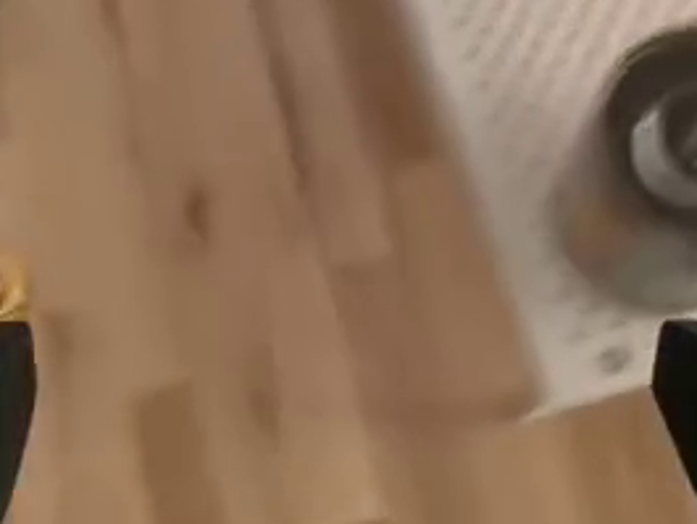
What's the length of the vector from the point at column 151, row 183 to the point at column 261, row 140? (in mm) 77
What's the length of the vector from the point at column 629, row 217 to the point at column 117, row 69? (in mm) 402
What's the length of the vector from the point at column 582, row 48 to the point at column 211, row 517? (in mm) 323
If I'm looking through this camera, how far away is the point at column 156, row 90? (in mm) 562
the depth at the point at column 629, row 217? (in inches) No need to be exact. 11
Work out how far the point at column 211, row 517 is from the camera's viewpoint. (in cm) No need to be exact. 49
